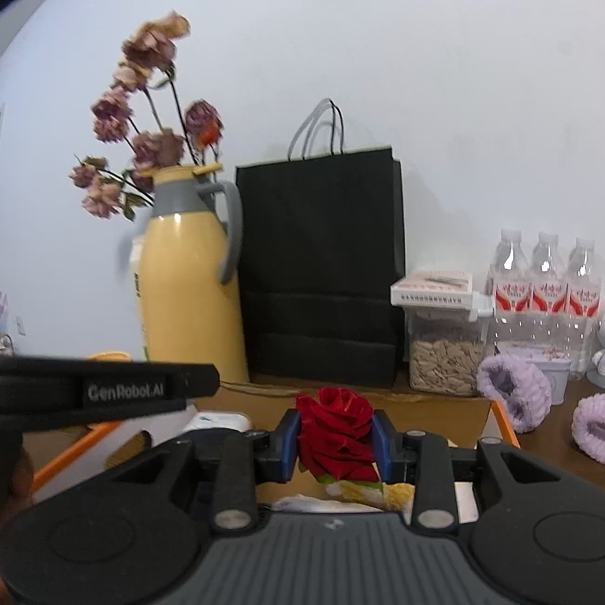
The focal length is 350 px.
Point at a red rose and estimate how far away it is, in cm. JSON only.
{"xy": [336, 425], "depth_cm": 13.0}
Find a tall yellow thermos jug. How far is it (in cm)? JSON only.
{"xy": [189, 291], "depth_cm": 38.5}
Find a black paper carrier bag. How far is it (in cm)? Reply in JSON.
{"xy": [323, 248], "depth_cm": 46.6}
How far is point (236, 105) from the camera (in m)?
0.54
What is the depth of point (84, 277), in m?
0.81
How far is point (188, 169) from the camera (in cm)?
36.4
